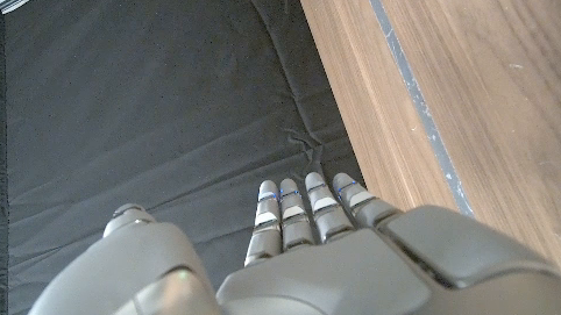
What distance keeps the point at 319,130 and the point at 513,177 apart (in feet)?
1.242

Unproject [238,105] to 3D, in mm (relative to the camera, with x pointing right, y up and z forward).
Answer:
(-99, 108, 595)

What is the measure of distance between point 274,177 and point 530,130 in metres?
0.405

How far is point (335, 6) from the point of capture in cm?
43.7

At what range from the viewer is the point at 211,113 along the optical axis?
0.597 m

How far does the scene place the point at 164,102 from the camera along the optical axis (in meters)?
0.620

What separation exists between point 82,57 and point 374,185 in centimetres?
80.2

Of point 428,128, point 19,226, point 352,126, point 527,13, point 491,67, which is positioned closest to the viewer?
point 527,13

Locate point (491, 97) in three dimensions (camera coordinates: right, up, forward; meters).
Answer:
(0.146, 0.037, 0.196)

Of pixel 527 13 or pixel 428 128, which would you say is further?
pixel 428 128

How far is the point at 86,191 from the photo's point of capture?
1.891 ft

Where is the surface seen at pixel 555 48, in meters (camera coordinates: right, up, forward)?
(0.142, 0.051, 0.151)

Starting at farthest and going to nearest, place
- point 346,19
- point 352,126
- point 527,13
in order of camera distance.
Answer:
point 352,126 → point 346,19 → point 527,13

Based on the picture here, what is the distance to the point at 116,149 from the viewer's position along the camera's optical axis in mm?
599

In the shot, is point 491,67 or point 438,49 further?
point 438,49

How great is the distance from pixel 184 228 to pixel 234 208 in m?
0.115

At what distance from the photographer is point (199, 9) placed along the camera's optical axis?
2.248ft

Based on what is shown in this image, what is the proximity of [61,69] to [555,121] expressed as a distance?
0.951 metres

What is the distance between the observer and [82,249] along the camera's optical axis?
53.6 cm

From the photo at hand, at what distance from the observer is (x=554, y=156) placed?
16.4 centimetres

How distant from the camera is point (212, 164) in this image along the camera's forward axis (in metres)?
0.562

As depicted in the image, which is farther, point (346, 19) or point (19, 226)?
point (19, 226)

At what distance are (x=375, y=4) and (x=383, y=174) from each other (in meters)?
0.221
